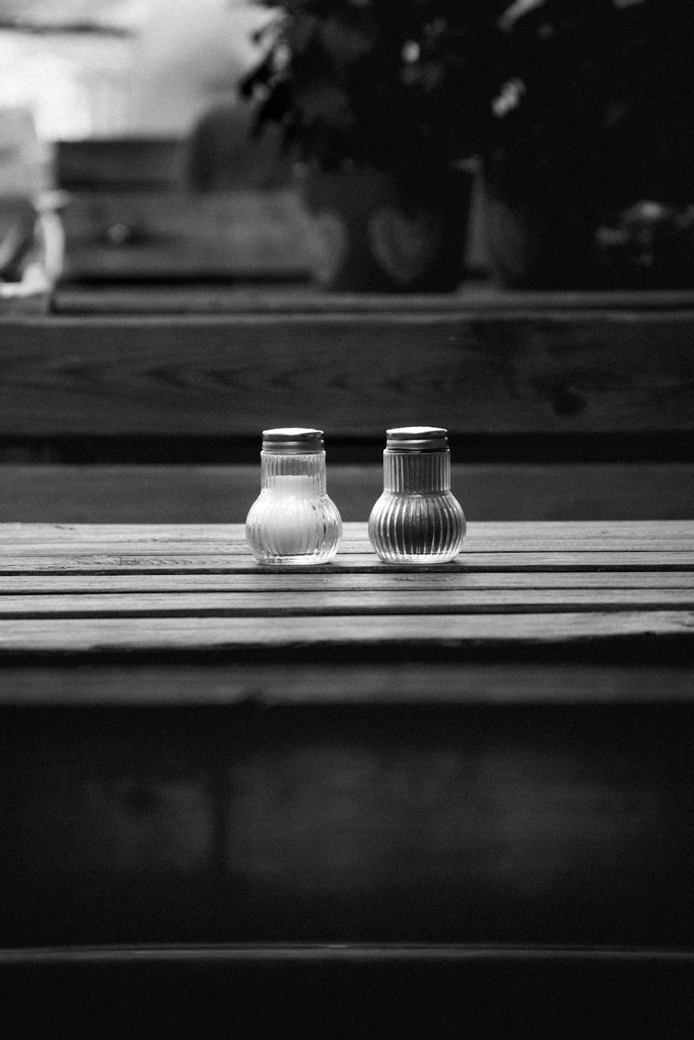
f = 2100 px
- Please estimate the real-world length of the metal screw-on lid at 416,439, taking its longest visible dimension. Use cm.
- Estimated 3.5 cm.
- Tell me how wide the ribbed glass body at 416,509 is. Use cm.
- 5.2 cm or so.
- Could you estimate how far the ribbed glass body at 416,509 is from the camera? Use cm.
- It's 121.6 cm away.
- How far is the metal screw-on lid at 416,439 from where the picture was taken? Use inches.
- Roughly 47.4 in from the viewpoint.
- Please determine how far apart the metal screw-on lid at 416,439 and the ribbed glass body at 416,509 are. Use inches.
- Around 1.7 in, point to point.
